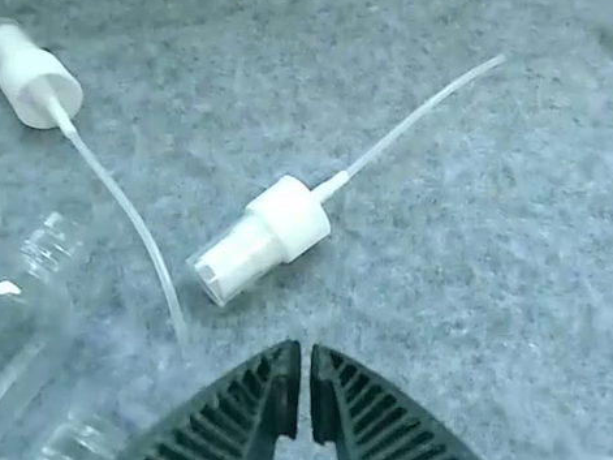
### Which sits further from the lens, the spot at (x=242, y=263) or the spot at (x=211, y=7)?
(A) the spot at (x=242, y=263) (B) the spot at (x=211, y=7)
(B)

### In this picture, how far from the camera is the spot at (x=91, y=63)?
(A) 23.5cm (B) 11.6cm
(A)

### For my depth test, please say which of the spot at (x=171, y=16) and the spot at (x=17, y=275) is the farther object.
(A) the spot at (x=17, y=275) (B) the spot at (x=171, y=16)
(B)

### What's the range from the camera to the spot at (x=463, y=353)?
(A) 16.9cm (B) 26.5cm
(A)

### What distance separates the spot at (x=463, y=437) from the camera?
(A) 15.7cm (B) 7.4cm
(A)

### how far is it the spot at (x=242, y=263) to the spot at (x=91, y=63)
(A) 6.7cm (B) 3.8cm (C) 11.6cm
(C)

